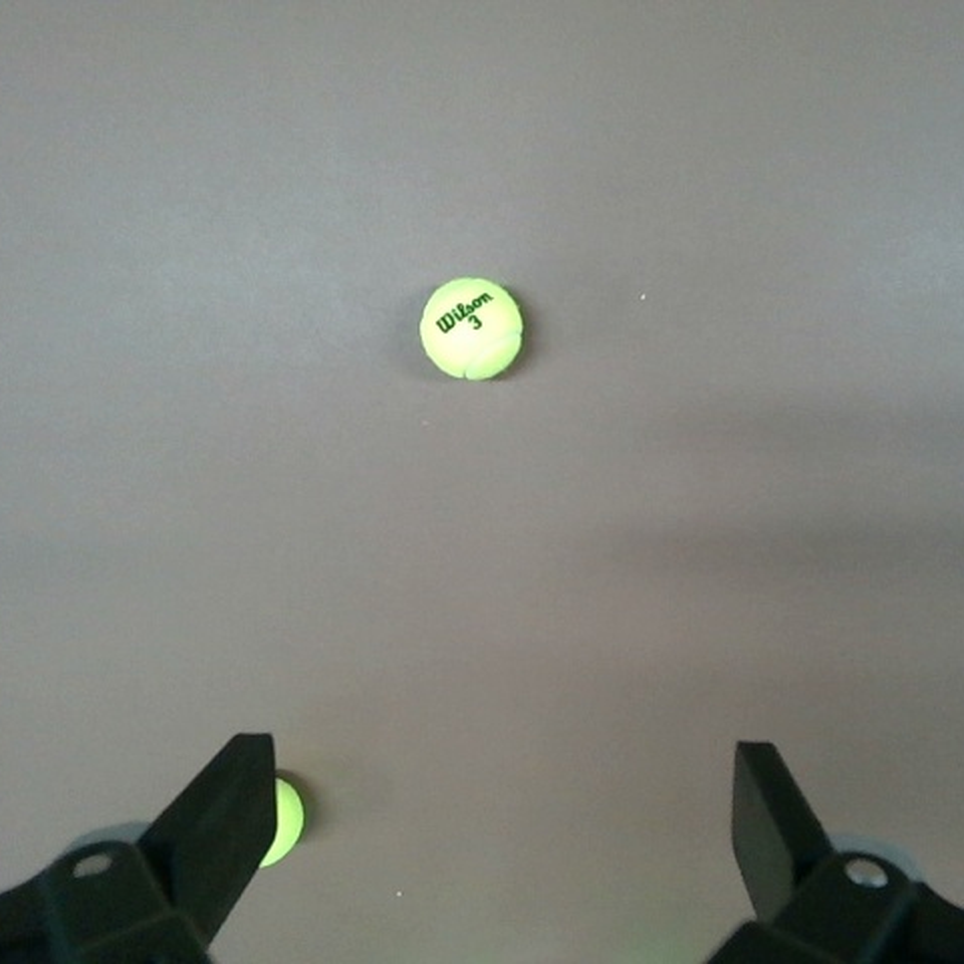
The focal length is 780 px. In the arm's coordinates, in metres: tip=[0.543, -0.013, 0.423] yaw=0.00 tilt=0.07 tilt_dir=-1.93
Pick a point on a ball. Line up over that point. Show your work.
Ball: pixel (470, 330)
Where the gripper would land: (555, 484)
Offset right in the image ≈ -0.052 m
Offset up in the image ≈ 0.112 m
Image right, in the arm's axes = (cos(yaw), sin(yaw)) = (cos(0.00), sin(0.00)) = (1.000, 0.000)
Image up, in the arm's axes = (-sin(yaw), cos(yaw)) = (0.000, 1.000)
Move = offset right × image right + offset up × image up = -0.052 × (1.000, 0.000) + 0.112 × (0.000, 1.000) = (-0.052, 0.112) m
Goal = tip + move = (0.543, -0.013) + (-0.052, 0.112) = (0.491, 0.099) m
Length of the move = √((-0.052)² + 0.112²) = 0.123 m
Lined up before the move (within 0.02 m)? 0.123 ≥ 0.02, so no
